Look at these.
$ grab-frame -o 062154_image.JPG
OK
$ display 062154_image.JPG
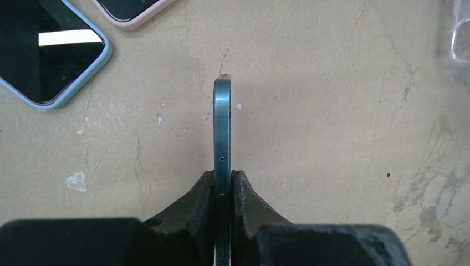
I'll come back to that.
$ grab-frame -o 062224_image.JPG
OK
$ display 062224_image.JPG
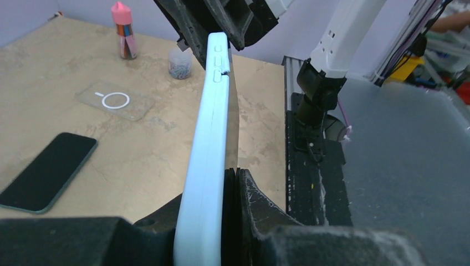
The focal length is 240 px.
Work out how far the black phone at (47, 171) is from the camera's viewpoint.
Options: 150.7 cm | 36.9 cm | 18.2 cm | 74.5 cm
36.9 cm
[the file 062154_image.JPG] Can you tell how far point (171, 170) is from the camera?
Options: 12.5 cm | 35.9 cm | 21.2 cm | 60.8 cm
21.2 cm
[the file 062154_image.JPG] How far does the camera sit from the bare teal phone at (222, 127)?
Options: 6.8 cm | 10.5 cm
10.5 cm
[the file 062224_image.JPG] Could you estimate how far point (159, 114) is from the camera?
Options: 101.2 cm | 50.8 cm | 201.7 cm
50.8 cm
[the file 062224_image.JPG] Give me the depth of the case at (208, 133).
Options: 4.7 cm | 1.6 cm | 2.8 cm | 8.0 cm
8.0 cm
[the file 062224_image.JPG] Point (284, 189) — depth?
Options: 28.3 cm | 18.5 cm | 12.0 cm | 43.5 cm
43.5 cm
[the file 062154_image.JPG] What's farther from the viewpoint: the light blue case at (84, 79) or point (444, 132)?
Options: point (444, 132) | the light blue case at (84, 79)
point (444, 132)
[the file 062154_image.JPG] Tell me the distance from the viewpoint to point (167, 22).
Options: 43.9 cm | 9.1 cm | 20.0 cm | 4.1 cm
20.0 cm
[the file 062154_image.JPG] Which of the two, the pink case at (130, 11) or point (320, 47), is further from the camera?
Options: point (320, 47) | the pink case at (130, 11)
point (320, 47)
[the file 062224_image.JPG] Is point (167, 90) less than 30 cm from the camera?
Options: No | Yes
No
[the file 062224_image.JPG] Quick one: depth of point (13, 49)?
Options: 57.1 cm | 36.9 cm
57.1 cm
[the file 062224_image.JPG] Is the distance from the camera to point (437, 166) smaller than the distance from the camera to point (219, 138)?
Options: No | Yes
No
